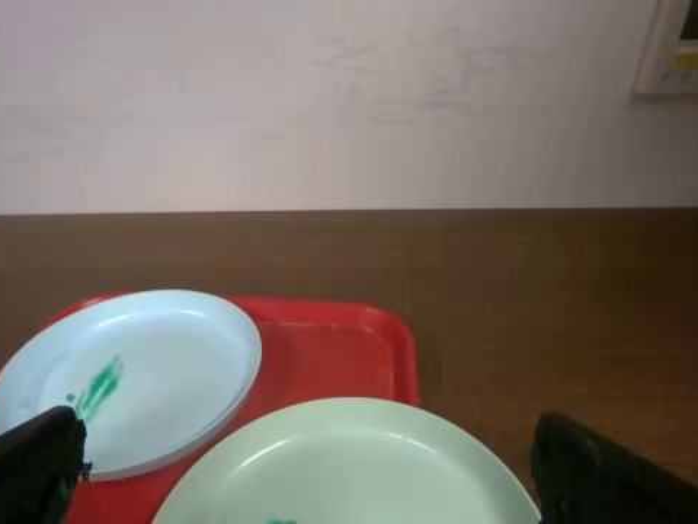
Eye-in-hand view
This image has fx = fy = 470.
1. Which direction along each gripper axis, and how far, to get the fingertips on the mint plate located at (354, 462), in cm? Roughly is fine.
Move the gripper 3 centimetres to the right, 15 centimetres down and 13 centimetres forward.
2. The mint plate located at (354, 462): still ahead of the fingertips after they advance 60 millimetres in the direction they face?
Yes
